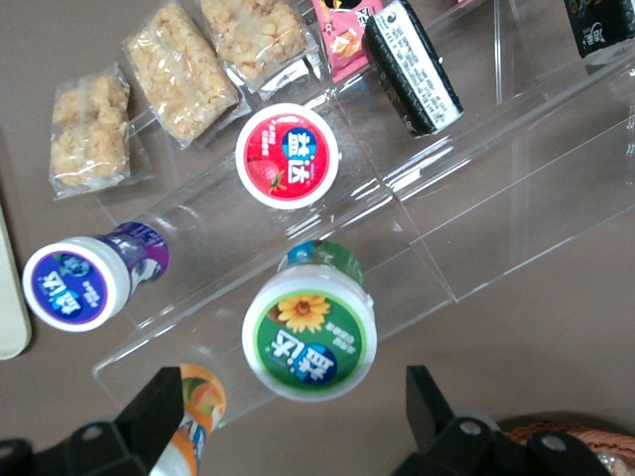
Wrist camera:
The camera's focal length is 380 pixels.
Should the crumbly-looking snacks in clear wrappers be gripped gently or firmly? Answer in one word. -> Gently
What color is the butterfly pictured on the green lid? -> The green lid shows a yellow-orange flower, not a butterfly.
Can you see whether the spot at pixel 525,412 or the green gum seen at 310,332 is farther from the camera? Answer in a sentence. -> The spot at pixel 525,412 is further.
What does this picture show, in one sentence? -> A robot gripper's view of small gum-style containers and wrapped snacks on and around a clear plastic stand on a brownish surface.
